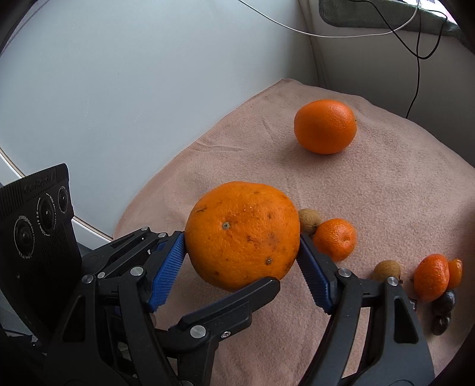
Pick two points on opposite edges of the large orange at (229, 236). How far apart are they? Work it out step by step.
True size: about 6.7 cm
Edges: (186, 247), (299, 219)
Apparent size = sqrt((299 - 186)^2 + (247 - 219)^2) = 116 px
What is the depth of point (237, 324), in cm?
6.4
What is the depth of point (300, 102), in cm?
27.3
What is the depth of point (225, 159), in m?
0.255
